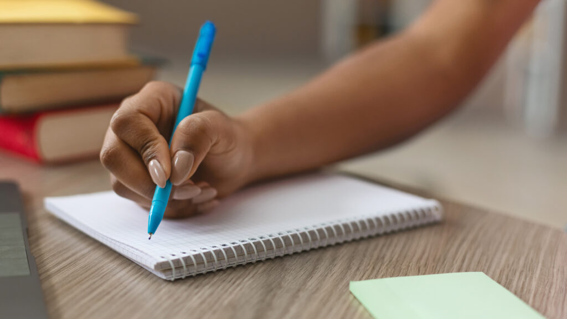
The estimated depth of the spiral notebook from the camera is fifty centimetres.
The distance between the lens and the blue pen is fifty-one centimetres.
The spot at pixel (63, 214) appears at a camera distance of fifty-two centimetres.
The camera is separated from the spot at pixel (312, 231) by forty-eight centimetres.
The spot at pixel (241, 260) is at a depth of forty-six centimetres.
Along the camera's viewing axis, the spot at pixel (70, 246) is forty-eight centimetres out.
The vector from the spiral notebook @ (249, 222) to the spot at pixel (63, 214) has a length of eleven centimetres.
